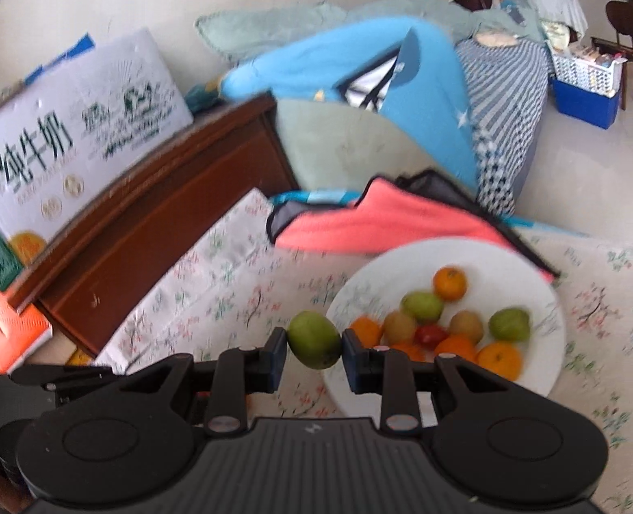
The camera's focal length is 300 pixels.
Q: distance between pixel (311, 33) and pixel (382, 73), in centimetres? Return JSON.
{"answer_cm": 61}
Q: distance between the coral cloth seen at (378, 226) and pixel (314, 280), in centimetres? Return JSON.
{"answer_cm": 9}
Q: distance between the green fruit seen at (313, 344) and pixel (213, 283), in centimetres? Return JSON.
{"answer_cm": 30}
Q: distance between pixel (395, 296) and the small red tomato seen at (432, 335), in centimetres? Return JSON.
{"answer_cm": 7}
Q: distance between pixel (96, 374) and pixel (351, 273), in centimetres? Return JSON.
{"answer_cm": 26}
